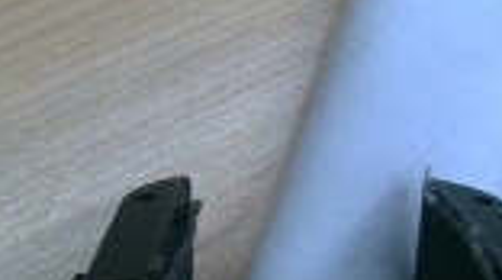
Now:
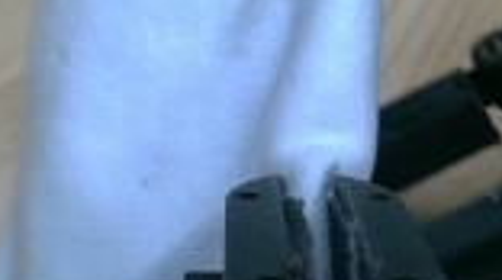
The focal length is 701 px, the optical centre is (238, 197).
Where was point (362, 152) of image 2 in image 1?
moved
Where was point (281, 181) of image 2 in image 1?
moved
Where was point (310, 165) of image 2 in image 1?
moved
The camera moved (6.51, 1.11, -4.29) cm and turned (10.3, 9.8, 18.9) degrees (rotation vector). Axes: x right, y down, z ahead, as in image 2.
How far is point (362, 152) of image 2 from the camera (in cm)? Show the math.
Match in image 1: it moved, so can't triangulate
Estimated depth ≈ 10.1 cm
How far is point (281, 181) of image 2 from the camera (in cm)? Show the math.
Match in image 1: it moved, so can't triangulate
Estimated depth ≈ 9.5 cm
